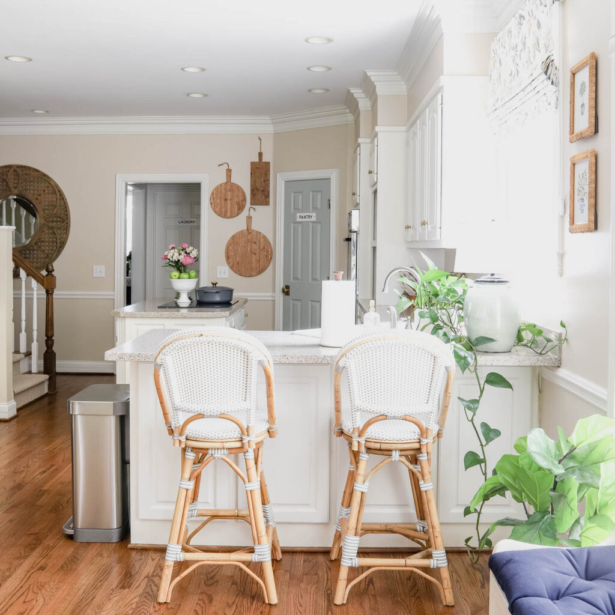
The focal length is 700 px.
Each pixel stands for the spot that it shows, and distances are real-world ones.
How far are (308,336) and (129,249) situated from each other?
5.32 meters

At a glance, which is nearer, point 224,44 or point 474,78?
point 474,78

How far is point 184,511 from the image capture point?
2385 mm

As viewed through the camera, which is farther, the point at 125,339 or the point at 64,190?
the point at 64,190

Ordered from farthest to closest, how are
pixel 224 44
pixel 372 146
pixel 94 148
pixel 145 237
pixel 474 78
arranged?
pixel 145 237, pixel 94 148, pixel 372 146, pixel 224 44, pixel 474 78

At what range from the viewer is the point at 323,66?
4824mm

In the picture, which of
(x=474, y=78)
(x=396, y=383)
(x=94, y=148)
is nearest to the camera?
(x=396, y=383)

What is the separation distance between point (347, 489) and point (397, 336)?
694 mm

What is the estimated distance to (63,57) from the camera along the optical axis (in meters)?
4.64

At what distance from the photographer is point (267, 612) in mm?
2342

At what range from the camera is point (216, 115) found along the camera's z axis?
259 inches

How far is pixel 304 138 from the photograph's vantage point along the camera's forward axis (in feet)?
21.2

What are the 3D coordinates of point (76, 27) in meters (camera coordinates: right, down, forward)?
(-1.32, -1.61, 4.02)

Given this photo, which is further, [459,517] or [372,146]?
[372,146]

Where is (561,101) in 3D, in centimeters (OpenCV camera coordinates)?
(95, -77, 261)

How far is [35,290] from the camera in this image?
230 inches

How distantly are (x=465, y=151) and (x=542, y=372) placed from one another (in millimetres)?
1311

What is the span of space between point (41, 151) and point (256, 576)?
5.62 meters

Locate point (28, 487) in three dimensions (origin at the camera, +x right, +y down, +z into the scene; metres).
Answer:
(-1.42, 0.92, 3.57)

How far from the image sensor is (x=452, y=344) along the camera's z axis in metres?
2.70

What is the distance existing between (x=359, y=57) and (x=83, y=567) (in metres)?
3.48

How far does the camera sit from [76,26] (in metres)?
4.00

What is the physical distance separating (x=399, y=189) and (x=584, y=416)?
9.23 feet
